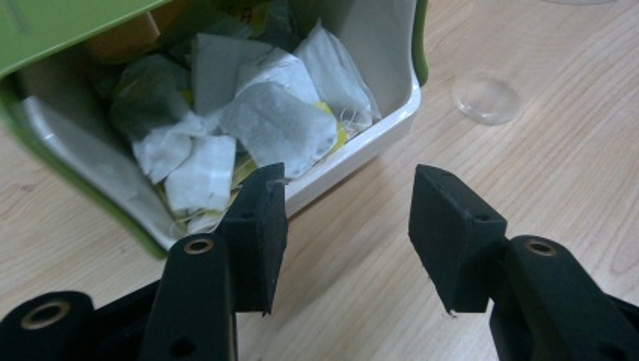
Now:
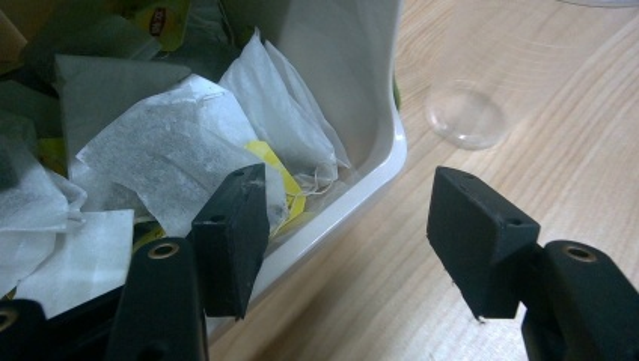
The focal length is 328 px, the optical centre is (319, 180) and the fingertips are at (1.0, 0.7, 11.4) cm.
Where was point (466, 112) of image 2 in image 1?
[487, 95]
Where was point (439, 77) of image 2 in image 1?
[464, 67]
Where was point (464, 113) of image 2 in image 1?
[485, 97]
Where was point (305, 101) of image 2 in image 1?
[350, 69]
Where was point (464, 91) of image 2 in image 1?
[486, 78]
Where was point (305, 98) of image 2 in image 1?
[350, 67]
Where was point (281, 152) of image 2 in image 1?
[333, 104]
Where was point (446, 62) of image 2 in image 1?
[469, 53]
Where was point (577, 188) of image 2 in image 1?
[580, 156]
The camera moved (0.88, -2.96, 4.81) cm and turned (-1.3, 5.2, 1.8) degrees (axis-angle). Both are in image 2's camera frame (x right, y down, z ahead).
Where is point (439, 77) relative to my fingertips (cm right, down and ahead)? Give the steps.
In image 1: (464, 67)
Lens distortion: small, but there's too little parallax to triangulate reliably
Depth ≈ 17.4 cm
Right of the camera = (x - centre x) · depth / focal length = (439 - 319) · 17.4 / 328 = 6.4 cm
Down from the camera = (y - centre y) · depth / focal length = (77 - 180) · 17.4 / 328 = -5.5 cm
Offset = (right, down, depth) - fingertips = (6.4, -5.5, 17.4) - (1.0, 0.7, 11.4) = (5.4, -6.2, 6.0) cm
Between the fingers? no
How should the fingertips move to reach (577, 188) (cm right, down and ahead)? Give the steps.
In image 1: (580, 156)
Lens distortion: small
With the camera's turn undone = (580, 156) rotated by (1.3, -5.2, -1.8) degrees = (534, 143)
Disparity in y = 143 - 188 = -45 px
Pixels from centre = 143 - 180 = -37 px
Depth = (focal length · move down - pixels from centre · move ahead) / disparity = (328 · (-2.96) - (-37) · 4.81) / (-45) = (-970.88 - (-177.97)) / (-45) = -792.91 / (-45) = 17.6 cm
Right of the camera ≈ 14.0 cm
Down from the camera ≈ 0.4 cm
Offset = (right, down, depth) - fingertips = (14.0, 0.4, 17.6) - (1.0, 0.7, 11.4) = (13.0, -0.3, 6.2) cm
Between the fingers? no
